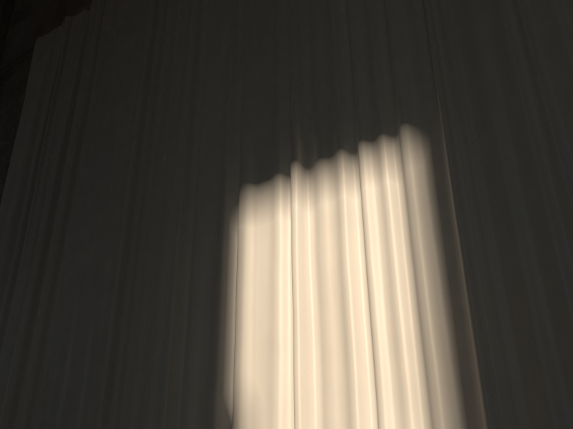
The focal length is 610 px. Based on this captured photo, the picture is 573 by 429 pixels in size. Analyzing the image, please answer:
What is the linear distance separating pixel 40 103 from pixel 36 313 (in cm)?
344

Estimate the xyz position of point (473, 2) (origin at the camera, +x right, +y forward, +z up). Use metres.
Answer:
(1.53, 5.14, 1.72)

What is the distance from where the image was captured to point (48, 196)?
7582 millimetres

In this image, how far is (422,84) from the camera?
510 centimetres

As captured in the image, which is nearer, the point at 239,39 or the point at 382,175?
the point at 382,175

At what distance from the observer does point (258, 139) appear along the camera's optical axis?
5.92 m

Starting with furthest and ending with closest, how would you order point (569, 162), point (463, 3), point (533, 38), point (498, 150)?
point (463, 3)
point (533, 38)
point (498, 150)
point (569, 162)

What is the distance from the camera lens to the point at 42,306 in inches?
261

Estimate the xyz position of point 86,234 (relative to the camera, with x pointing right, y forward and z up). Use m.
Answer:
(-2.25, 6.87, -0.23)

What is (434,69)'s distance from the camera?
4.98 metres

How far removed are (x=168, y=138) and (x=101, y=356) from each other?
96.8 inches

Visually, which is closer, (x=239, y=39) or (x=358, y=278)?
(x=358, y=278)

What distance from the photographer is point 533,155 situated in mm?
4200

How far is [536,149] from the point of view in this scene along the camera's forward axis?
4.22 m

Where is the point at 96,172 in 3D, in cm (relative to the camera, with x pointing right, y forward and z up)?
(-224, 728, 49)

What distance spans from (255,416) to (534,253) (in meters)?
2.36

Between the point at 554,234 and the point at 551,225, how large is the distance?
7 centimetres

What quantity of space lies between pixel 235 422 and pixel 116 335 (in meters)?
1.86

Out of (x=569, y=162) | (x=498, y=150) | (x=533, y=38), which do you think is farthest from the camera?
(x=533, y=38)

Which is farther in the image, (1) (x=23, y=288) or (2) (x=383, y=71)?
(1) (x=23, y=288)

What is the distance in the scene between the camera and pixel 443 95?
15.9ft

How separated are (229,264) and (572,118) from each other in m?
2.97

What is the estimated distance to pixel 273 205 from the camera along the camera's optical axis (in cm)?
540
